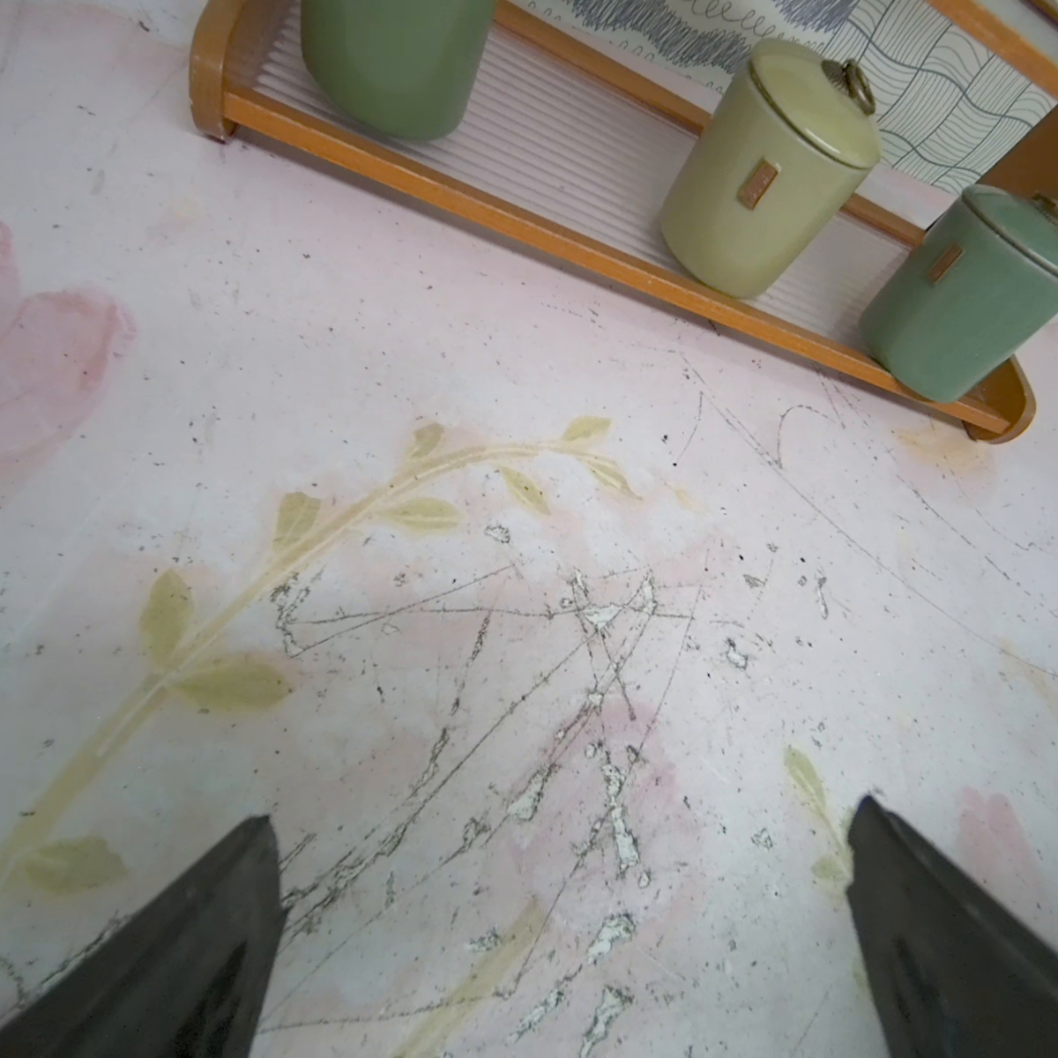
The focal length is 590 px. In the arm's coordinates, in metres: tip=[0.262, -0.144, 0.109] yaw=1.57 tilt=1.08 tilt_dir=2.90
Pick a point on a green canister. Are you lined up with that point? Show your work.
Green canister: at (390, 53)
Going straight down, the gripper lands at: (432, 879)
Gap right in the picture ≈ -0.063 m
Gap up in the picture ≈ 0.269 m
Picture right, in the arm's axes = (cos(yaw), sin(yaw)) = (cos(1.57), sin(1.57)) = (0.001, 1.000)
Picture up, in the arm's axes = (-sin(yaw), cos(yaw)) = (-1.000, 0.001)
Move = gap right × picture right + gap up × picture up = -0.063 × (0.001, 1.000) + 0.269 × (-1.000, 0.001) = (-0.269, -0.063) m
Target = tip + move = (0.262, -0.144) + (-0.269, -0.063) = (-0.007, -0.207) m
Length of the move = √((-0.269)² + (-0.063)²) = 0.276 m
Lined up (within 0.02 m)? 0.276 ≥ 0.02, so no
